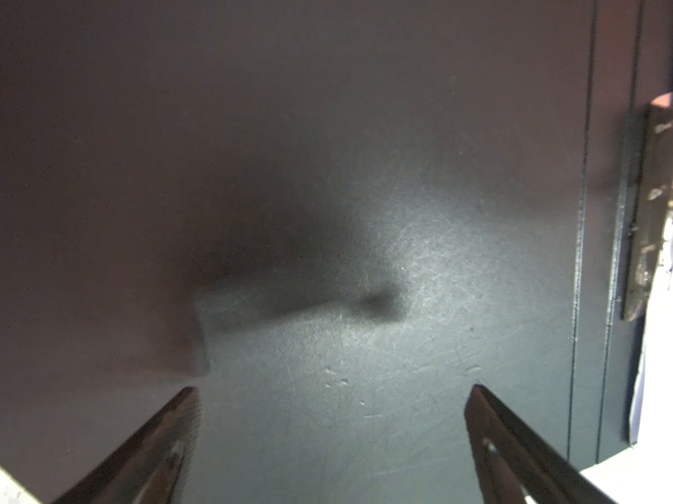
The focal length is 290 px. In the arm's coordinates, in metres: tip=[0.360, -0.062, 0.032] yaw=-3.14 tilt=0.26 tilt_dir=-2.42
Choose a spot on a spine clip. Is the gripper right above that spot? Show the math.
Spine clip: at (648, 204)
Going straight down, the gripper lands at: (316, 365)
Gap right in the picture ≈ 0.139 m
Gap up in the picture ≈ 0.056 m
Picture right, in the arm's axes = (cos(yaw), sin(yaw)) = (cos(-3.14), sin(-3.14)) = (-1.000, -0.002)
Picture up, in the arm's axes = (-sin(yaw), cos(yaw)) = (0.002, -1.000)
Move = gap right * picture right + gap up * picture up = 0.139 * (-1.000, -0.002) + 0.056 * (0.002, -1.000) = (-0.139, -0.056) m
Target = tip + move = (0.360, -0.062) + (-0.139, -0.056) = (0.221, -0.118) m
Length of the move = sqrt((-0.139)^2 + (-0.056)^2) = 0.150 m
Lined up (within 0.02 m)? 0.150 >= 0.02, so no
